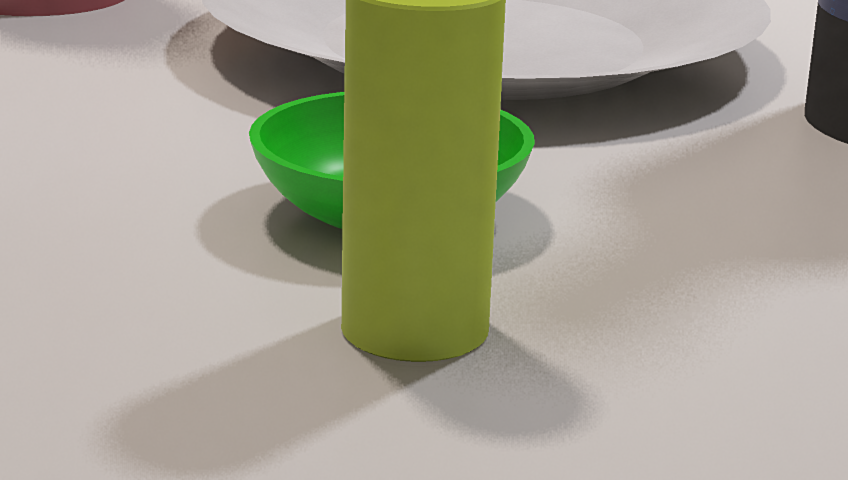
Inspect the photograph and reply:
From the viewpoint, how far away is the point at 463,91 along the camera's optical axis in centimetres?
37.9

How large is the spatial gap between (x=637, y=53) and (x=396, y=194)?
27.0 cm

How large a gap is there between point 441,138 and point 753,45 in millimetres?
315

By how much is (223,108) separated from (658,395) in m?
0.233

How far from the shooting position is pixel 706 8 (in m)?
0.658

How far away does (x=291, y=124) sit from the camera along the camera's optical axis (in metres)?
0.501

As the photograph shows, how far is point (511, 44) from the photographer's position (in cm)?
64.2

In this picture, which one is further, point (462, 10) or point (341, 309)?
point (341, 309)

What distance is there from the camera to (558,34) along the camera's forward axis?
0.657m

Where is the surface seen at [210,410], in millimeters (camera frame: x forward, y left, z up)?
(379, 48, -38)

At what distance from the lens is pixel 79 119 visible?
559mm

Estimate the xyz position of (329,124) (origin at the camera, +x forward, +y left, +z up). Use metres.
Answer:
(0.511, 0.028, 0.035)

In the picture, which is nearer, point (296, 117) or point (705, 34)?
point (296, 117)

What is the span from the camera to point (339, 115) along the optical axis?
1.682 ft

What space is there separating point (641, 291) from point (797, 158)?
0.124 meters

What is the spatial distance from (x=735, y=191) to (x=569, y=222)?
0.060 m

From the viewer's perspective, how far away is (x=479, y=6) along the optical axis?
37.4 cm

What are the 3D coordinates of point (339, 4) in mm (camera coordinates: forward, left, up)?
(680, 34, 94)

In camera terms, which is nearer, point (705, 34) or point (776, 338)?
point (776, 338)

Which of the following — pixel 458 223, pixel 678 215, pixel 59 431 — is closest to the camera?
pixel 59 431

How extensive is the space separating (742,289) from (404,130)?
0.118 metres

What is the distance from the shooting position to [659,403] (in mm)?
388

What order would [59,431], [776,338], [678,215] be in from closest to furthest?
[59,431] → [776,338] → [678,215]
